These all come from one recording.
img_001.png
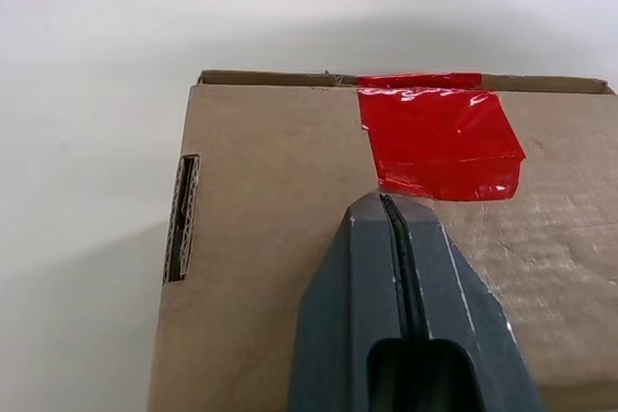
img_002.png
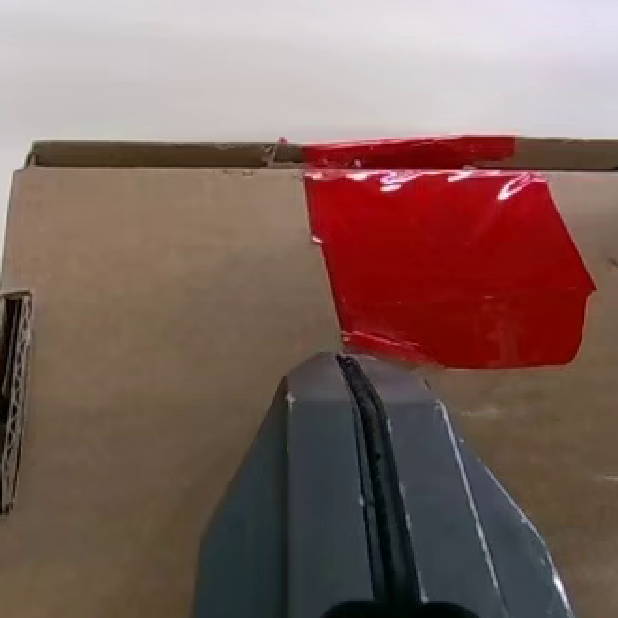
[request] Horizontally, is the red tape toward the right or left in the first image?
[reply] right
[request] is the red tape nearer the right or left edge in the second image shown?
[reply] right
